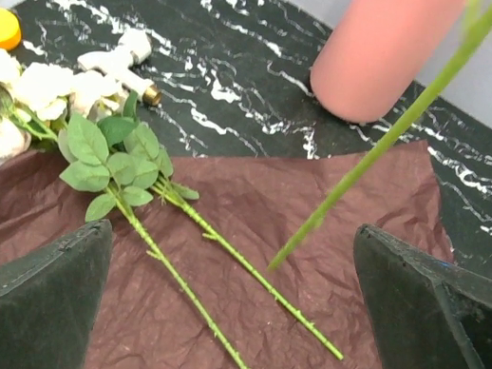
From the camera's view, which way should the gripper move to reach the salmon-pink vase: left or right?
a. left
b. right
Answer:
b.
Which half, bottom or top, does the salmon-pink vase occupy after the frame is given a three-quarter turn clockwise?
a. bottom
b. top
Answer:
b.
